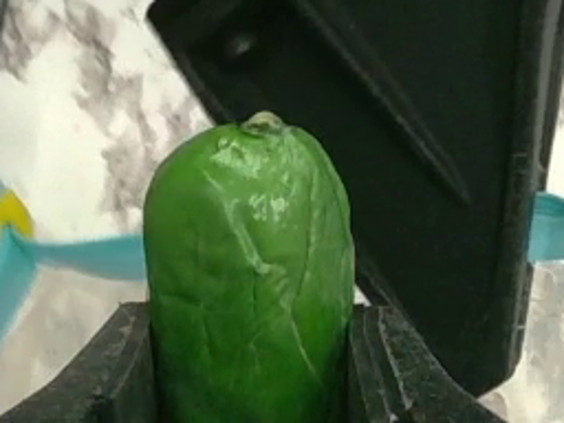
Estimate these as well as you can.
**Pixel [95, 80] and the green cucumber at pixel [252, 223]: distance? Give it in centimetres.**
Approx. 47.8 centimetres

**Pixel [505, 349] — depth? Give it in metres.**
Approx. 0.157 metres

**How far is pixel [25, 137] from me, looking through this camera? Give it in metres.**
Approx. 0.542 metres

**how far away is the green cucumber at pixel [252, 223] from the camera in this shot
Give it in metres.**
Approx. 0.123 metres

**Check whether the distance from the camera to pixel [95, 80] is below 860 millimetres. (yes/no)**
Yes

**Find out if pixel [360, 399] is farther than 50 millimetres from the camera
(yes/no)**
Yes

